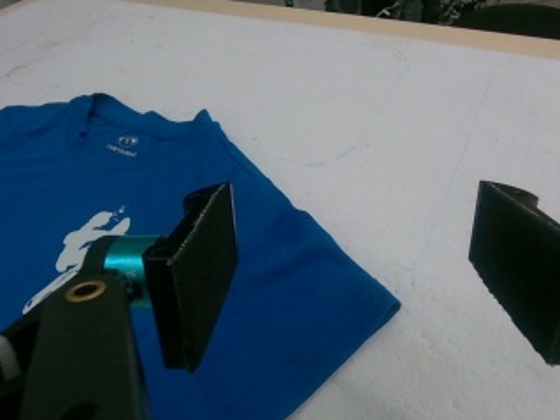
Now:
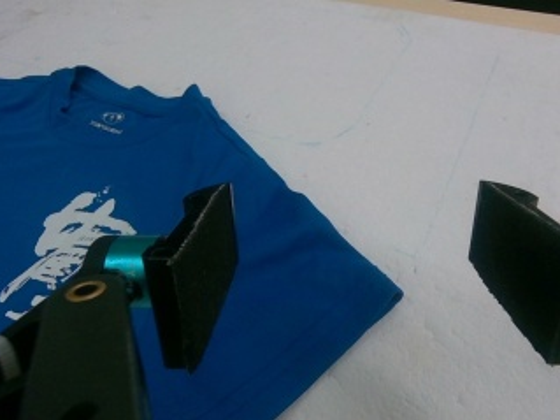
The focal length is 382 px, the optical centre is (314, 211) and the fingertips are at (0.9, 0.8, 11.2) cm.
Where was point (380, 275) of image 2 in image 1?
[379, 287]
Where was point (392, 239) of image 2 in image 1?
[391, 254]
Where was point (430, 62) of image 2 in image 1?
[427, 86]
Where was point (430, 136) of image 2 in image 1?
[427, 155]
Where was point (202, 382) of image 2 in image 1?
[207, 388]
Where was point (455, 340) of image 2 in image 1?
[450, 348]
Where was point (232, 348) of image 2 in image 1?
[238, 358]
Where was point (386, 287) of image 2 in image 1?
[385, 298]
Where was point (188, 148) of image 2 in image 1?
[199, 169]
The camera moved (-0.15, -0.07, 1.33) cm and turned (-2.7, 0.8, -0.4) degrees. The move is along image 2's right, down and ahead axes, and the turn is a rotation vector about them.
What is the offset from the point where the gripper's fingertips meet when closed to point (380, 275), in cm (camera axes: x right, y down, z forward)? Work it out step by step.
In image 1: (379, 287)
Lens distortion: small
Without the rotation = (379, 287) rotated by (2.7, -0.8, 0.4) degrees = (373, 269)
Parallax in x = 373 - 380 = -7 px, too small to triangulate
Depth by eye ≈ 18.1 cm
Right of the camera = (x - centre x) × depth / focal length = (380 - 314) × 18.1 / 382 = 3.1 cm
Down from the camera = (y - centre y) × depth / focal length = (275 - 211) × 18.1 / 382 = 3.0 cm
From the fingertips = (right, down, depth) - fingertips = (3.1, 3.0, 18.1) - (0.9, 0.8, 11.2) = (2.2, 2.2, 6.9) cm
Would closing now pinch that exact spot? no
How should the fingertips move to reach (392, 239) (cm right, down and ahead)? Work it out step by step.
In image 1: (391, 254)
Lens distortion: small
Without the rotation = (391, 254) rotated by (2.7, -0.8, 0.4) degrees = (385, 236)
Parallax in x = 385 - 392 = -7 px, too small to triangulate
Depth by eye ≈ 20.1 cm
Right of the camera = (x - centre x) × depth / focal length = (392 - 314) × 20.1 / 382 = 4.1 cm
Down from the camera = (y - centre y) × depth / focal length = (239 - 211) × 20.1 / 382 = 1.5 cm
From the fingertips = (right, down, depth) - fingertips = (4.1, 1.5, 20.1) - (0.9, 0.8, 11.2) = (3.2, 0.7, 8.9) cm
Would closing now pinch that exact spot? no
